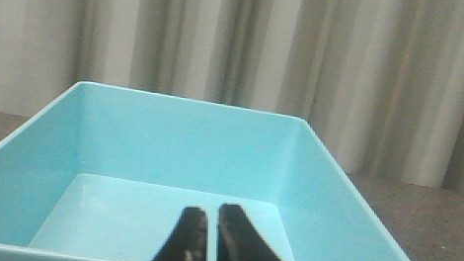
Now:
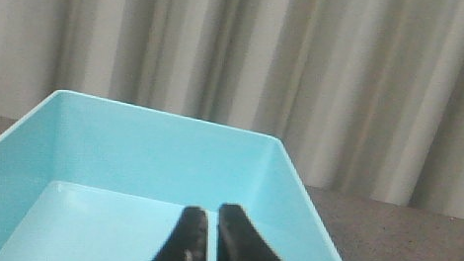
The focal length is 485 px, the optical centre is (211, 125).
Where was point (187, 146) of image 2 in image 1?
[211, 132]
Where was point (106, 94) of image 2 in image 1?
[127, 86]
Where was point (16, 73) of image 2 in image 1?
[36, 73]
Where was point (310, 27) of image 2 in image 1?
[329, 9]
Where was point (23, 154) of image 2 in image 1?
[49, 143]
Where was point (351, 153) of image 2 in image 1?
[378, 136]
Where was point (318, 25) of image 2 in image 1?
[337, 6]
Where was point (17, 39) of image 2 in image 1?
[36, 38]
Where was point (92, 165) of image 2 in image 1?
[117, 156]
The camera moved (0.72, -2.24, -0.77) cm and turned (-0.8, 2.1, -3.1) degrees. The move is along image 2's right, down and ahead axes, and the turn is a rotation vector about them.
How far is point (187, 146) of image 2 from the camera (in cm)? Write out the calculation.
Match in image 1: (211, 132)
Lens distortion: small
Without the rotation = (211, 132) rotated by (0.8, -2.1, 3.1) degrees = (193, 125)
Shift in y = 125 − 146 = -21 px
Pixels from centre = 125 − 125 = 0 px
Depth = (focal length × move down − pixels from centre × move ahead) ÷ shift = (485 × (-2.24) − 0 × (-0.77)) ÷ (-21) = (-1086.4 − 0) ÷ (-21) = -1086.4 ÷ (-21) = 51.7 cm
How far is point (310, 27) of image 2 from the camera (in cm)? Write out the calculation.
Match in image 1: (329, 9)
Lens distortion: small
Without the rotation = (329, 9) rotated by (0.8, -2.1, 3.1) degrees = (317, 9)
Shift in y = 9 − 27 = -18 px
Pixels from centre = 9 − 125 = -116 px
Depth = (focal length × move down − pixels from centre × move ahead) ÷ shift = (485 × (-2.24) − (-116) × (-0.77)) ÷ (-18) = (-1086.4 − 89.32) ÷ (-18) = -1175.72 ÷ (-18) = 65.3 cm
